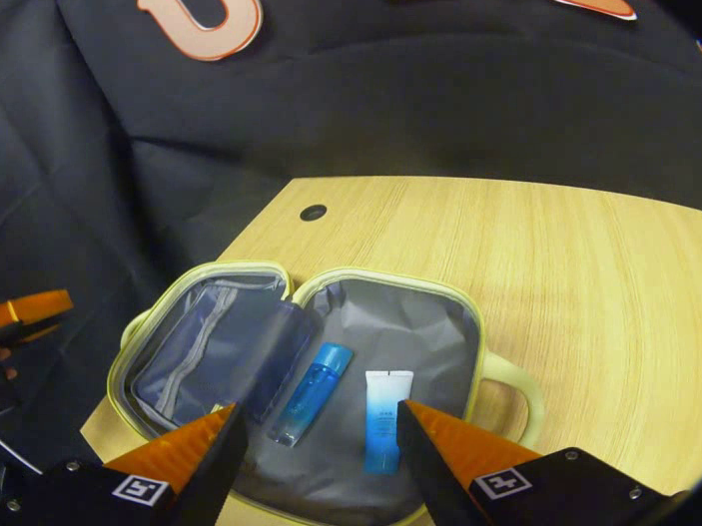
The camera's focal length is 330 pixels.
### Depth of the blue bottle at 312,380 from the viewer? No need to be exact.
The camera is 0.32 metres from the blue bottle at 312,380.

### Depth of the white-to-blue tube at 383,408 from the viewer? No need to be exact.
The camera is 0.30 metres from the white-to-blue tube at 383,408.

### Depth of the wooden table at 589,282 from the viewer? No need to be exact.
The camera is 0.35 metres from the wooden table at 589,282.

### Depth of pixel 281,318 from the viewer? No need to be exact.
The camera is 0.34 metres from pixel 281,318.

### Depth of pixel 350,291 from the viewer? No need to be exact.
The camera is 0.39 metres from pixel 350,291.

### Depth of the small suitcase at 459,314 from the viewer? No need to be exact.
The camera is 0.32 metres from the small suitcase at 459,314.

